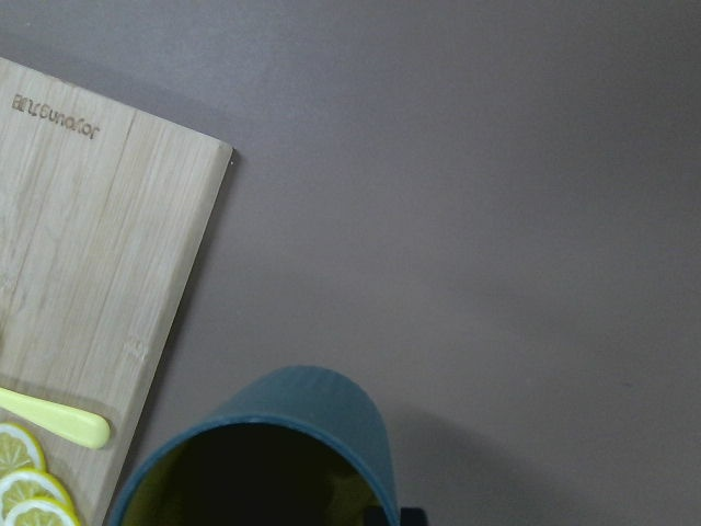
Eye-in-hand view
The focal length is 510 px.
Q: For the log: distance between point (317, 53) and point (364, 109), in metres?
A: It's about 0.047 metres.
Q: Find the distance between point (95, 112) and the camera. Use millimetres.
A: The depth is 329 millimetres.
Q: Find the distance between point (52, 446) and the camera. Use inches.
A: 13.4 inches, roughly.
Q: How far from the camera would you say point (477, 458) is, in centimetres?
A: That's 30.1 centimetres.
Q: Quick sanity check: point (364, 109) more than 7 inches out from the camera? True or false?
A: True.
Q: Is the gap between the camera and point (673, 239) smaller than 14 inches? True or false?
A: True.
